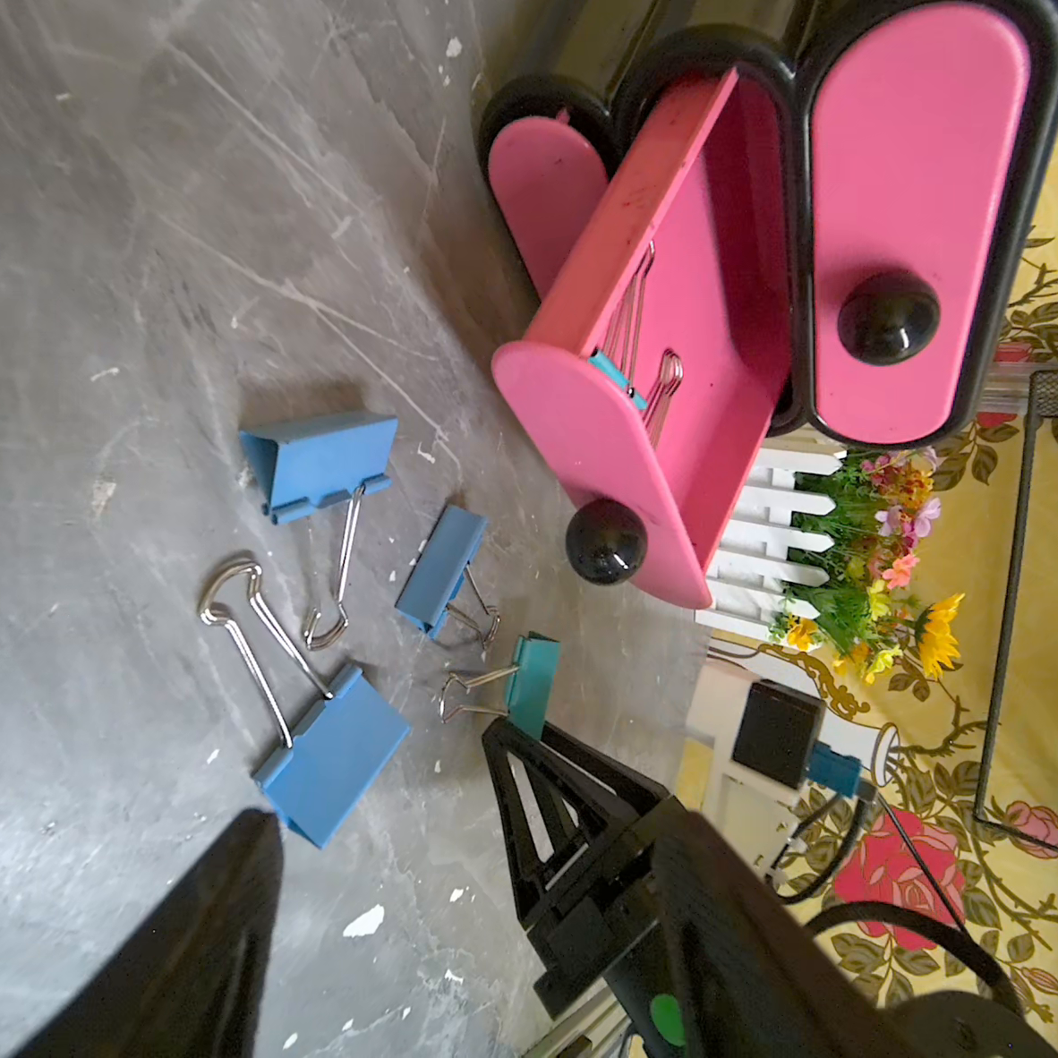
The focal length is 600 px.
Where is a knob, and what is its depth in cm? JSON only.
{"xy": [888, 317], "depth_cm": 21.5}
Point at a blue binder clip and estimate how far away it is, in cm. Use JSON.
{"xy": [321, 772], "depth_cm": 21.3}
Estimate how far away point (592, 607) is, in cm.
42.9
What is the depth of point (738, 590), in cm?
62.6
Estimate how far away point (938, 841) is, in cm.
62.7
